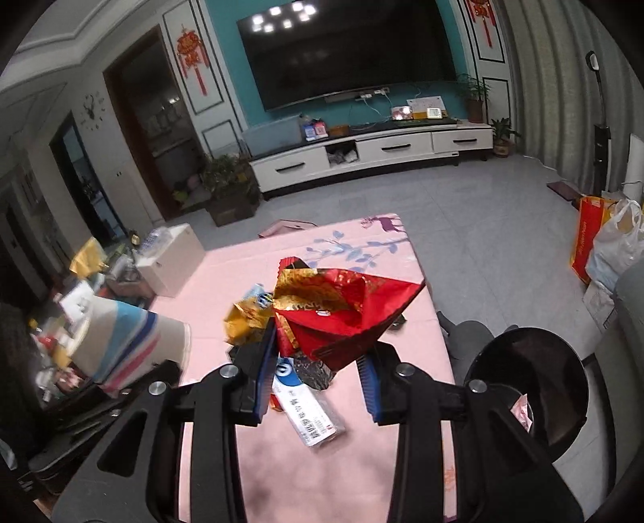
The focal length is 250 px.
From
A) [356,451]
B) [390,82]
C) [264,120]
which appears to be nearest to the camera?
[356,451]

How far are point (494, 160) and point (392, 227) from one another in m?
1.95

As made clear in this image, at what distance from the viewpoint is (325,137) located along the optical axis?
1719mm

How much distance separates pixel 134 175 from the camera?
7.162ft

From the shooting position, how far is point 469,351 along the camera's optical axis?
435mm

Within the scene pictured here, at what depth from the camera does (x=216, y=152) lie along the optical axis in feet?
6.71

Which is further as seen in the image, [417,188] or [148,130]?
[148,130]

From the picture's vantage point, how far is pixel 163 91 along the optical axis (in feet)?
5.71

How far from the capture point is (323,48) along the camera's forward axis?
140.5 centimetres

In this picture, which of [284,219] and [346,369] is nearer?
[346,369]

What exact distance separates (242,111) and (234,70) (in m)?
0.40

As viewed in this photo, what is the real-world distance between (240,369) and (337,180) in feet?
6.52

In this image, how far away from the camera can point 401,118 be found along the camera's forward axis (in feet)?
5.70

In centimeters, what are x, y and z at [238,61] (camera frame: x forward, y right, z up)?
(149.3, -67.9, 168.2)

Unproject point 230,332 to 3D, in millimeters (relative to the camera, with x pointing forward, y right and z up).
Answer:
(312, -120, -96)

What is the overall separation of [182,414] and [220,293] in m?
0.52

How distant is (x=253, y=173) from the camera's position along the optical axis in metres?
1.90
